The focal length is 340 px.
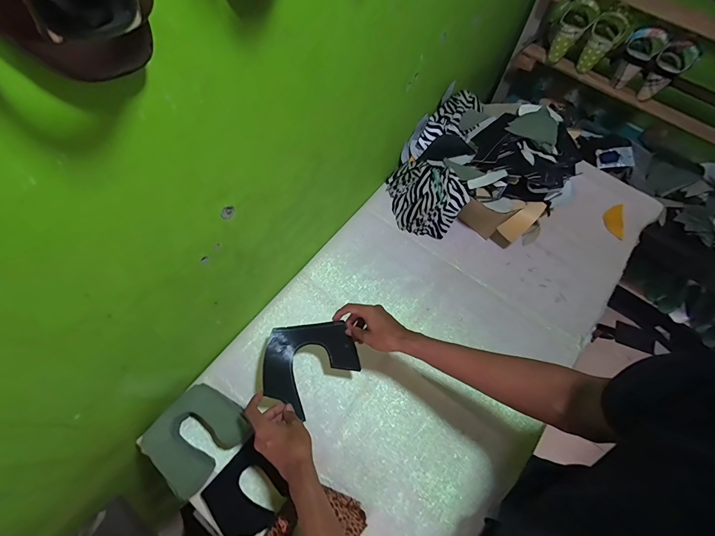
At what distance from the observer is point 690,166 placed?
3.395 feet

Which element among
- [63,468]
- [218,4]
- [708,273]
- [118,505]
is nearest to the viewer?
[218,4]

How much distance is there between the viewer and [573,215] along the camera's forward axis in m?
0.876

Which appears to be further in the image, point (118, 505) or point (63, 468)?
point (118, 505)

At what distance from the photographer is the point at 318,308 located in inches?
29.98

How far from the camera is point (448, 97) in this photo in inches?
34.27

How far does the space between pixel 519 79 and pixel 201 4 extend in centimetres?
125.4

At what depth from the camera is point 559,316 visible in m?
0.773

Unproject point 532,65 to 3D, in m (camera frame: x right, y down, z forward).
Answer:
(0.508, -0.588, 1.002)

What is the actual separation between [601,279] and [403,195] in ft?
1.716

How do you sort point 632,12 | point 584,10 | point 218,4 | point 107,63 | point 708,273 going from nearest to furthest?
point 107,63 < point 218,4 < point 632,12 < point 584,10 < point 708,273

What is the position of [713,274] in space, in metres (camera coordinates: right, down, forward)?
(1.012, 0.018, 0.978)

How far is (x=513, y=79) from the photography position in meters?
1.211

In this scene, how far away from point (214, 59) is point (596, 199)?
37.45 inches

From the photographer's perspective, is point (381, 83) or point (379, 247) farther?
point (379, 247)

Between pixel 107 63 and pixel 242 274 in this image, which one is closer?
pixel 107 63

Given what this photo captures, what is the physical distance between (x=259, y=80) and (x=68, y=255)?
0.250 metres

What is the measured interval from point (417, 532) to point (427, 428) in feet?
0.553

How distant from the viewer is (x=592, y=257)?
0.865m

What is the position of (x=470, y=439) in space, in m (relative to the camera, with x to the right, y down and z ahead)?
(0.219, 0.334, 0.670)

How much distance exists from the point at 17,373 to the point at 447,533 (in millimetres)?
668

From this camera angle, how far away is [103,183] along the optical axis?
29.5 cm

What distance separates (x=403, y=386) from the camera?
71.2 cm
